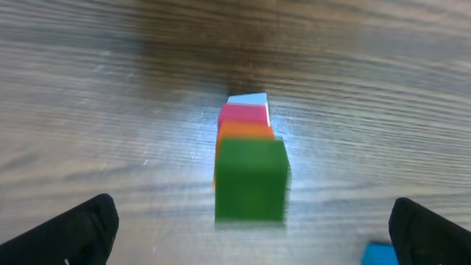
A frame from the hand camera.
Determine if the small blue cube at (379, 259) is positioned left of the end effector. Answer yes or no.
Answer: no
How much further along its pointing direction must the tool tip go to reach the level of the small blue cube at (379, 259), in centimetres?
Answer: approx. 7.1 centimetres
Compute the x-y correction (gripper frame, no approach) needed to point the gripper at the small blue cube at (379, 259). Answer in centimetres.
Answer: 9.8 centimetres to the right, 12.2 centimetres down
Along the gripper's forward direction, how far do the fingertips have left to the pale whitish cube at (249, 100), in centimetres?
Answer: approx. 9.1 centimetres
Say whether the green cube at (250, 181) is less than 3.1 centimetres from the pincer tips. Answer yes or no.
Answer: yes
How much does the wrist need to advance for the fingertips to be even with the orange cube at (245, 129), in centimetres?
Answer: approx. 3.9 centimetres
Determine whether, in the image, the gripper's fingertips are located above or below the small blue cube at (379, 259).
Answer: above
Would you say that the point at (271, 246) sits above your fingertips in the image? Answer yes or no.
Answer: no
